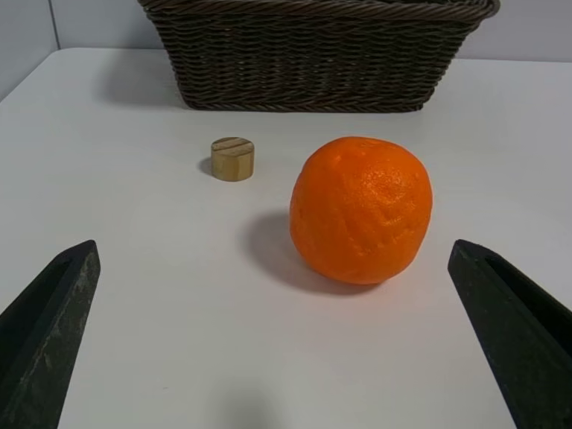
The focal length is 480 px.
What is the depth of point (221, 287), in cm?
27.1
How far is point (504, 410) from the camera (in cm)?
21.2
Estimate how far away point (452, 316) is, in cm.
25.5
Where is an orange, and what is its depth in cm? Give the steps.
Position in the image: (361, 210)
Opposite edges: (336, 281), (383, 140)
Span in the image = sqrt((383 - 336)^2 + (281 - 140)^2) = 149 px
True span: about 7.6 cm
Distance from the camera = focal length * true span / span in the image = 480 * 7.6 / 149 = 24.5 cm
